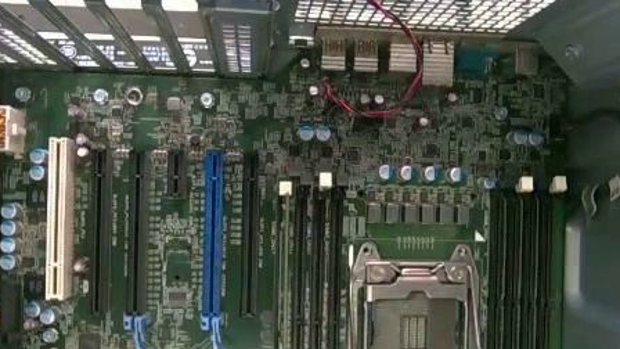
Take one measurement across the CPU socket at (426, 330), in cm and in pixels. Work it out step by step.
True span ≈ 7.8 cm
Edges: (349, 329), (479, 332)
Span in the image = √((479 - 349)² + (332 - 329)²) = 130 px
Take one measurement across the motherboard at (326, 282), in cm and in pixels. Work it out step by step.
True span ≈ 30.8 cm
Edges: (23, 294), (561, 274)
Span in the image = √((561 - 23)² + (294 - 274)²) = 538 px
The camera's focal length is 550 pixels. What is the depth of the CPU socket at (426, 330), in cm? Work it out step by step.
Depth = focal length × true span / span in the image = 550 × 7.8 / 130 = 33.0 cm
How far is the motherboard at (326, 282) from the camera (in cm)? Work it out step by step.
Depth = focal length × true span / span in the image = 550 × 30.8 / 538 = 31.5 cm
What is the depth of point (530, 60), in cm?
29.7
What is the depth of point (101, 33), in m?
0.237
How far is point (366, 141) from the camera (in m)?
0.315
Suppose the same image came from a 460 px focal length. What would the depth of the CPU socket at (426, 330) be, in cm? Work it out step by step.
Depth = focal length × true span / span in the image = 460 × 7.8 / 130 = 27.6 cm
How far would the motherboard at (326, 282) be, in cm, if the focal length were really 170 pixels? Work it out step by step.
Depth = focal length × true span / span in the image = 170 × 30.8 / 538 = 9.7 cm
